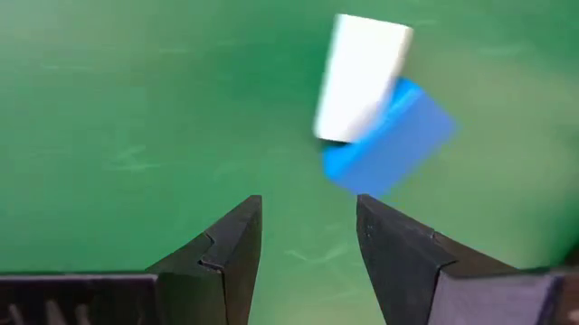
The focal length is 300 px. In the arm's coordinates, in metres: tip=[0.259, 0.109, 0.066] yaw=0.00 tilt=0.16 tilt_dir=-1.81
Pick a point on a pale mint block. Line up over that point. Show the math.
Pale mint block: at (363, 77)
Where the gripper would land: (310, 130)
Error right in the picture ≈ 0.025 m
Error up in the picture ≈ 0.033 m
Picture right, in the arm's axes = (cos(yaw), sin(yaw)) = (cos(0.00), sin(0.00)) = (1.000, 0.000)
Picture up, in the arm's axes = (-sin(yaw), cos(yaw)) = (0.000, 1.000)
Move = error right × picture right + error up × picture up = 0.025 × (1.000, 0.000) + 0.033 × (0.000, 1.000) = (0.025, 0.033) m
New position = tip + move = (0.259, 0.109) + (0.025, 0.033) = (0.284, 0.142) m
Distance to move = √(0.025² + 0.033²) = 0.041 m
Lined up before the move (within 0.02 m)? 0.041 ≥ 0.02, so no
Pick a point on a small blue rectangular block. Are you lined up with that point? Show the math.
Small blue rectangular block: at (390, 140)
Where the gripper would land: (310, 130)
Error right in the picture ≈ 0.041 m
Error up in the picture ≈ 0.004 m
Picture right, in the arm's axes = (cos(yaw), sin(yaw)) = (cos(0.00), sin(0.00)) = (1.000, 0.000)
Picture up, in the arm's axes = (-sin(yaw), cos(yaw)) = (0.000, 1.000)
Move = error right × picture right + error up × picture up = 0.041 × (1.000, 0.000) + 0.004 × (0.000, 1.000) = (0.041, 0.004) m
New position = tip + move = (0.259, 0.109) + (0.041, 0.004) = (0.300, 0.113) m
Distance to move = √(0.041² + 0.004²) = 0.041 m
Lined up (within 0.02 m)? 0.041 ≥ 0.02, so no
